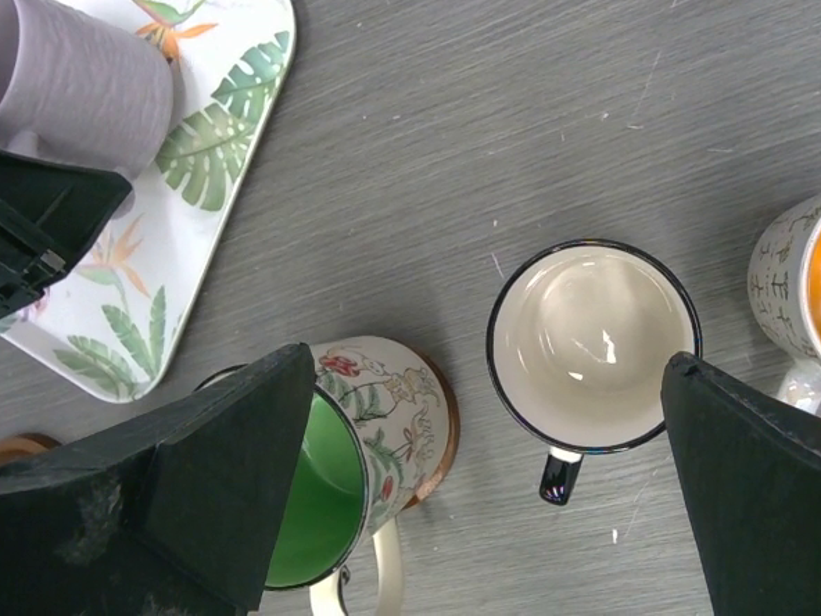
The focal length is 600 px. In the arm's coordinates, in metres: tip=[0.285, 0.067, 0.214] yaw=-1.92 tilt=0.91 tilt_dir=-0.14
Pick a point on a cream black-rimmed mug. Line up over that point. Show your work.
Cream black-rimmed mug: at (591, 323)
Spot straight below the gripper: (556, 335)
Error right in the picture ≈ 0.015 m
Error up in the picture ≈ 0.005 m
Picture right, in the arm's axes = (cos(yaw), sin(yaw)) = (cos(-1.92), sin(-1.92)) = (-0.342, -0.940)
Picture up, in the arm's axes = (-sin(yaw), cos(yaw)) = (0.940, -0.342)
Move = error right × picture right + error up × picture up = 0.015 × (-0.342, -0.940) + 0.005 × (0.940, -0.342) = (0.000, -0.016) m
Target = tip + move = (0.285, 0.067) + (0.000, -0.016) = (0.285, 0.051) m
Length of the move = √(0.000² + (-0.016)²) = 0.016 m
Lined up to begin with (within 0.02 m)? 0.016 < 0.02, so yes
